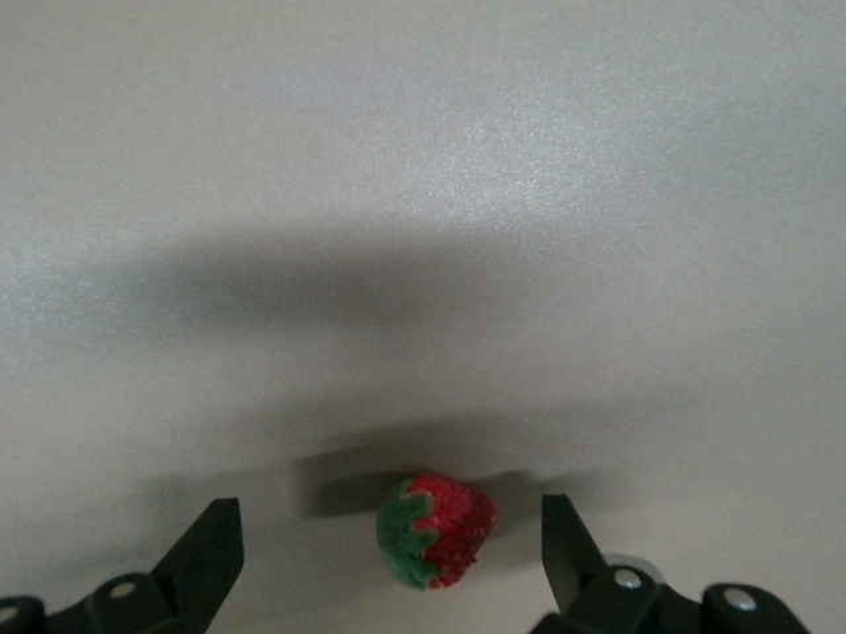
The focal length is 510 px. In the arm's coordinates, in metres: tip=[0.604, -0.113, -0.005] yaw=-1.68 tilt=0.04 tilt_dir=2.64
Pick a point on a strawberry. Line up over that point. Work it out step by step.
Strawberry: at (432, 522)
Where the gripper would land: (392, 505)
Error right in the image ≈ 0.013 m
Error up in the image ≈ 0.006 m (measured parallel to the ground, though from here the point appears below the landing spot)
Image right, in the arm's axes = (cos(yaw), sin(yaw)) = (cos(-1.68), sin(-1.68)) = (-0.109, -0.994)
Image up, in the arm's axes = (-sin(yaw), cos(yaw)) = (0.994, -0.109)
Move = error right · image right + error up · image up = 0.013 · (-0.109, -0.994) + 0.006 · (0.994, -0.109) = (0.005, -0.014) m
Target = tip + move = (0.604, -0.113) + (0.005, -0.014) = (0.609, -0.127) m
Length of the move = √(0.005² + (-0.014)²) = 0.015 m
Lined up before the move (within 0.02 m)? 0.015 < 0.02, so yes
